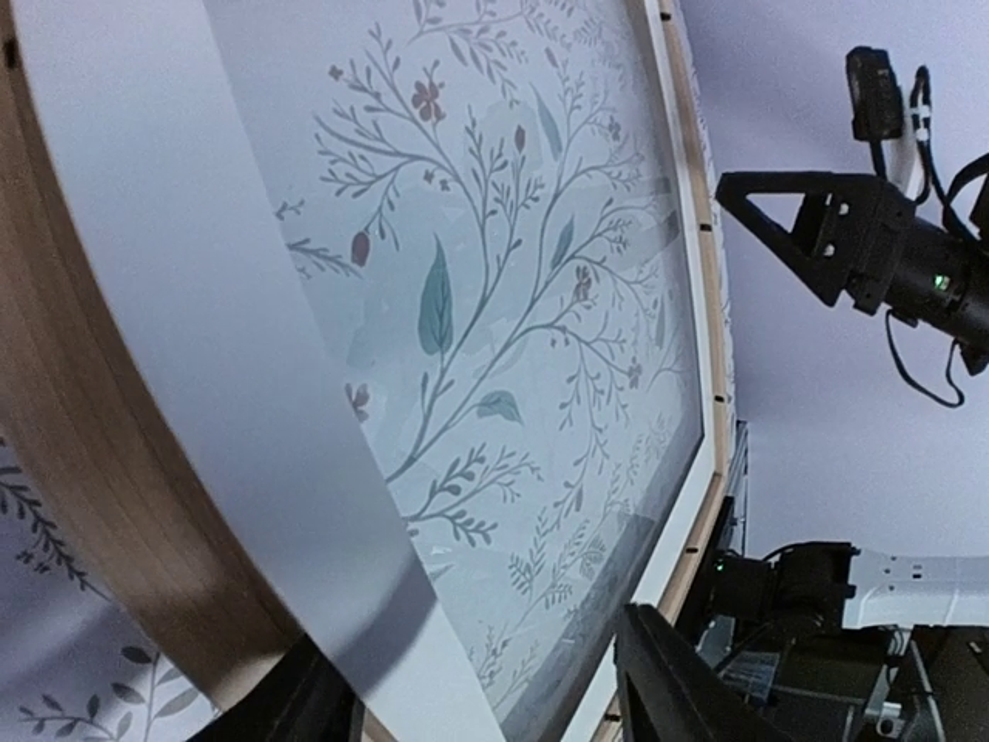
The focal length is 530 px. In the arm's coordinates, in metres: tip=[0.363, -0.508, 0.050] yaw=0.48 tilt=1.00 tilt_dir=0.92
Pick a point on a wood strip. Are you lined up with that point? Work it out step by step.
Wood strip: pixel (87, 432)
Going straight down, the gripper lands at: (453, 615)
Error right in the picture ≈ -0.060 m
Error up in the picture ≈ 0.046 m
Picture right, in the arm's axes = (cos(yaw), sin(yaw)) = (cos(0.48), sin(0.48)) = (0.887, 0.462)
Picture up, in the arm's axes = (-sin(yaw), cos(yaw)) = (-0.462, 0.887)
Move = error right × picture right + error up × picture up = -0.060 × (0.887, 0.462) + 0.046 × (-0.462, 0.887) = (-0.074, 0.013) m
New position = tip + move = (0.363, -0.508) + (-0.074, 0.013) = (0.289, -0.495) m
Distance to move = √((-0.074)² + 0.013²) = 0.075 m
Lined up (within 0.02 m)? 0.075 ≥ 0.02, so no
